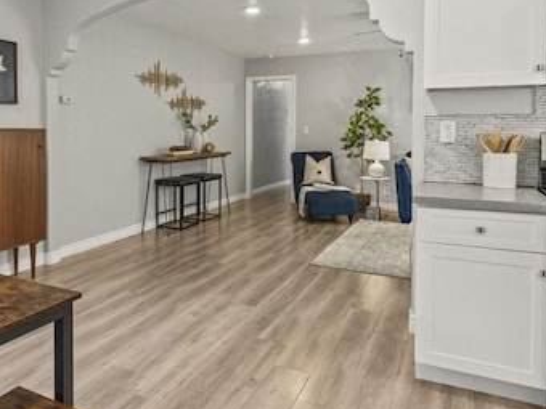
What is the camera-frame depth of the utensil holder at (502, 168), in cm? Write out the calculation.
Edge pixels: (500, 153), (500, 188)
Actual size across the view ~ 18.6 cm
Size in pixels = 188 - 153 = 35 px
Focal length ~ 470 px
Depth = focal length * actual size / size in pixels = 470 * 18.6 / 35 = 249.8 cm
